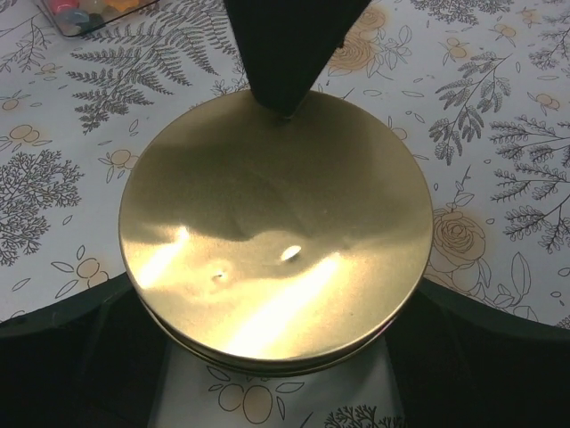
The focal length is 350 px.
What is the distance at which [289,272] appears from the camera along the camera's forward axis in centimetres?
8.3

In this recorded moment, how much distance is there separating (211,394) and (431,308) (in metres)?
0.086

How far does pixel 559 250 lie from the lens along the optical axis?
16.1cm

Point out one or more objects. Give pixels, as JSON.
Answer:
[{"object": "tray", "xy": [89, 11]}]

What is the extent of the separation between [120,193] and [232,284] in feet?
0.373

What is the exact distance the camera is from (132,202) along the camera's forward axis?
0.091 m

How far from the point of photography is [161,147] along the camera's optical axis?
0.099 meters

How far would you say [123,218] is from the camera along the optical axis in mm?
90

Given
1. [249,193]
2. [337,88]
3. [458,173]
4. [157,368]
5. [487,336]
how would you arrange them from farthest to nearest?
[337,88] > [458,173] > [157,368] > [249,193] > [487,336]

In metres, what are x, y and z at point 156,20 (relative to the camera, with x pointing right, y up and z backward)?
(-0.083, 0.134, -0.237)

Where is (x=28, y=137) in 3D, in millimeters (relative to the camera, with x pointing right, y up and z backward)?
(-134, 43, -186)

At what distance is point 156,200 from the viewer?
92 mm

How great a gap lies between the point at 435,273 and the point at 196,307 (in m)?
0.116

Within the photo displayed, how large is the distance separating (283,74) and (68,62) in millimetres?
191

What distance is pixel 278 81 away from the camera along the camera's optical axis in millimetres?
91

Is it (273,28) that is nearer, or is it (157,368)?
(273,28)

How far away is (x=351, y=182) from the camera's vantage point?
93mm

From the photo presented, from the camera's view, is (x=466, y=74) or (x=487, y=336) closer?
(x=487, y=336)
